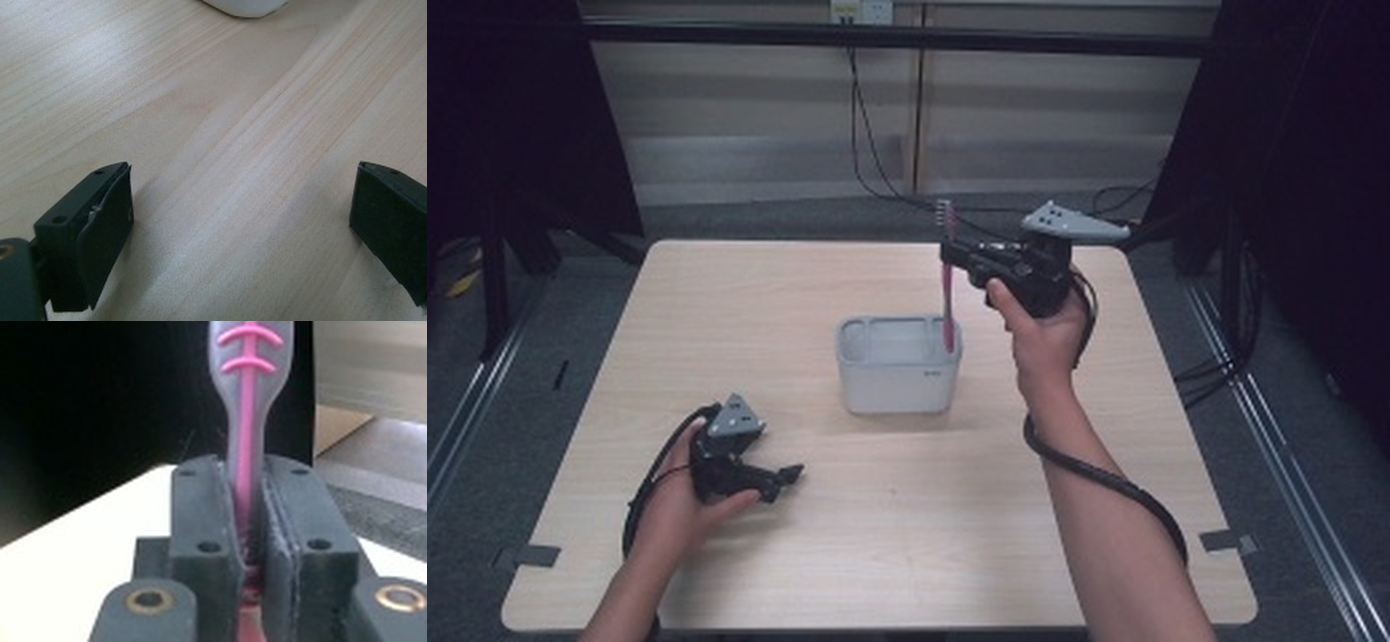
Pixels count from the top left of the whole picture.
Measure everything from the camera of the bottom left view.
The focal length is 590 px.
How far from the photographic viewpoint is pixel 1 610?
493 mm

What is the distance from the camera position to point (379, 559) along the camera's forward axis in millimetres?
477

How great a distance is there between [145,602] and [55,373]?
1.322 metres

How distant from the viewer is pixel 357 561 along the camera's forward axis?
0.255ft

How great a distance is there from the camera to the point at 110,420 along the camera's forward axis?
57.45 inches

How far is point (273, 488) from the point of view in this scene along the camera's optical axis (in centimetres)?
9.8

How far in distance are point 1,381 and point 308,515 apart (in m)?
1.260

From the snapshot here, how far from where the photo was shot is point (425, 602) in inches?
2.79

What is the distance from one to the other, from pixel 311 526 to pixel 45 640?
0.413 metres

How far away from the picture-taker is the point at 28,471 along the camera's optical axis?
133.2 cm

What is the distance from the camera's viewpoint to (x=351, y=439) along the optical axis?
2.123 meters

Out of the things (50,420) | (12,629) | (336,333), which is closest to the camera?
(12,629)

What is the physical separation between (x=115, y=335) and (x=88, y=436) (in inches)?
9.92

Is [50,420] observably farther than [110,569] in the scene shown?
Yes

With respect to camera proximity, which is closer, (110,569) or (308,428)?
(110,569)

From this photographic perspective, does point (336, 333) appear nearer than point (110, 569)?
No

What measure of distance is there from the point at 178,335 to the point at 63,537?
0.976 metres

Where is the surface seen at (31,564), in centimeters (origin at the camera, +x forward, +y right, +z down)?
(54.9, -17.1, 7.8)

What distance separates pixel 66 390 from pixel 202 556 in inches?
52.67

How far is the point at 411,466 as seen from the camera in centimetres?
189.8

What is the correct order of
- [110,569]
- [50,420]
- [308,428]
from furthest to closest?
1. [308,428]
2. [50,420]
3. [110,569]

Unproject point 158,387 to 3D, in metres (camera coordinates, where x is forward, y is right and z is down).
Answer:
(1.546, -0.144, -0.247)

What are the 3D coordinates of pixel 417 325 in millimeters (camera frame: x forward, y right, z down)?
(1517, 517, -399)
